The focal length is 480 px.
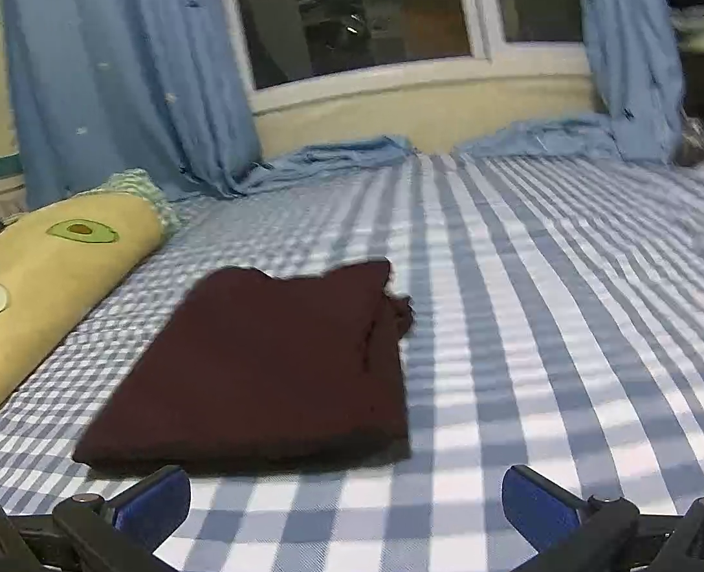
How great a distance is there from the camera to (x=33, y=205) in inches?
60.56

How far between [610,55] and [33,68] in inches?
75.42

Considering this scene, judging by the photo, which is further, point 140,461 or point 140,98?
point 140,98

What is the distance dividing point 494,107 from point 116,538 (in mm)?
1629

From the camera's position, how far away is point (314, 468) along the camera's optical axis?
30.9 centimetres

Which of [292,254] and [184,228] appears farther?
[184,228]

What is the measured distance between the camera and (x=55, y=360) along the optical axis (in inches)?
23.61

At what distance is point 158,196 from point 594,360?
42.72 inches

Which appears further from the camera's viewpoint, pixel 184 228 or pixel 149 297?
pixel 184 228

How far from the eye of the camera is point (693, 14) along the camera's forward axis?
0.959 m

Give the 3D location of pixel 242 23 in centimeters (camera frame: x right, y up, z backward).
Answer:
(-38.4, 96.1, -152.9)

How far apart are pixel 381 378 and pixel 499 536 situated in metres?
0.147

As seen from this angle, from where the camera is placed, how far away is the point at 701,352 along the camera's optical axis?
35.1cm

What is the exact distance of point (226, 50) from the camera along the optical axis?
4.385ft

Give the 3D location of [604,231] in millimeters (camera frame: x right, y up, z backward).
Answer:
(378, 91, -655)

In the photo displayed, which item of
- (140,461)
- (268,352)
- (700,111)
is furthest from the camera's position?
(700,111)

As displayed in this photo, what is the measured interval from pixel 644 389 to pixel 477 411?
5.33 inches

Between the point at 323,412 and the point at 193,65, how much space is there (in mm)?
1310

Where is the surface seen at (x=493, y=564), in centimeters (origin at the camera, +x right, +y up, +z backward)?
(7.6, -14.4, -21.5)

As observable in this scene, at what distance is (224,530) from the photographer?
27.0 cm

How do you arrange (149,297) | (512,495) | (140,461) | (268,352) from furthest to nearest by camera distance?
(149,297), (268,352), (140,461), (512,495)

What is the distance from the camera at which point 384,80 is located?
1.479 m

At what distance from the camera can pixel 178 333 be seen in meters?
0.500
